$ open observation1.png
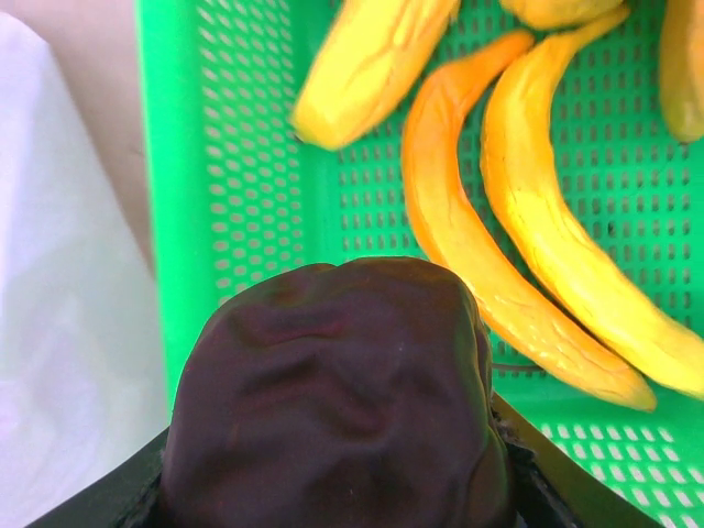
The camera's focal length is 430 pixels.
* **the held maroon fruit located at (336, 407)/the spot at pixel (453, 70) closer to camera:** the held maroon fruit located at (336, 407)
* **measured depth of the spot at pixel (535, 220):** 182 mm
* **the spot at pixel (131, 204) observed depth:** 264 mm
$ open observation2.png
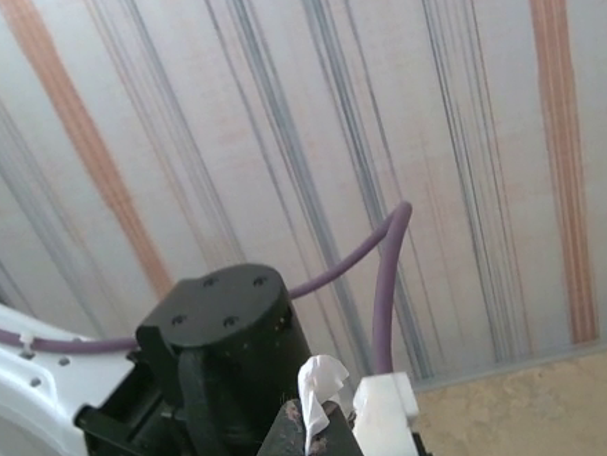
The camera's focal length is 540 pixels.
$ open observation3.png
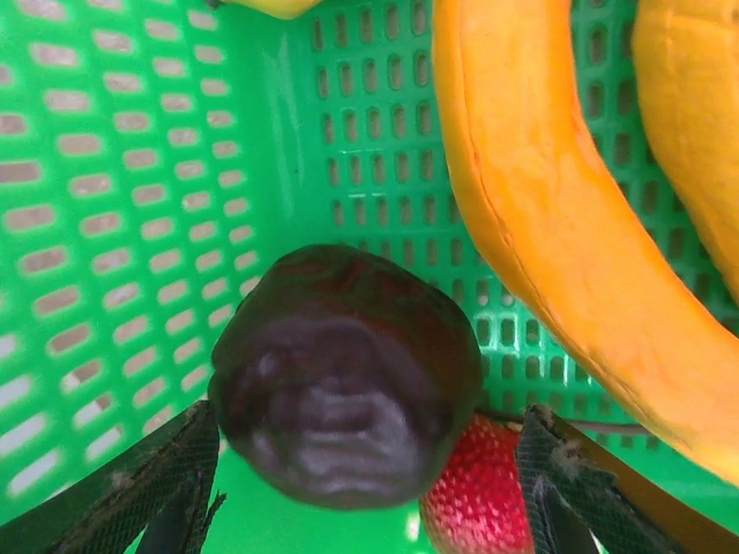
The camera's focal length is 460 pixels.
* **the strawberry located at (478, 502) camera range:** 116 mm
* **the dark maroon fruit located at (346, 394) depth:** 85 mm
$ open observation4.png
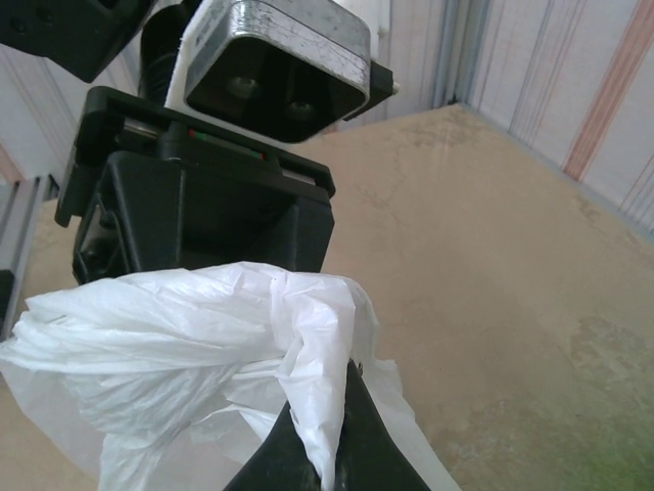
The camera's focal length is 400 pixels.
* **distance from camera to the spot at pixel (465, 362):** 372 mm
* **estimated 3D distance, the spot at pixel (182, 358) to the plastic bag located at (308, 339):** 35 mm
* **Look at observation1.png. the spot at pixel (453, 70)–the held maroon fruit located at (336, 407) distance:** 181 mm
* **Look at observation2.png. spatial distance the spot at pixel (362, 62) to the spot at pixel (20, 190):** 440 mm
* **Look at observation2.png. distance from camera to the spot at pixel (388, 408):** 167 mm
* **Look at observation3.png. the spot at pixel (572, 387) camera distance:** 128 mm
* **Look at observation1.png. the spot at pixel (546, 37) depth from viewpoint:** 198 mm
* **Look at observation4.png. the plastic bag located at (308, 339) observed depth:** 77 mm
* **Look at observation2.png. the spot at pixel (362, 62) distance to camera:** 589 mm
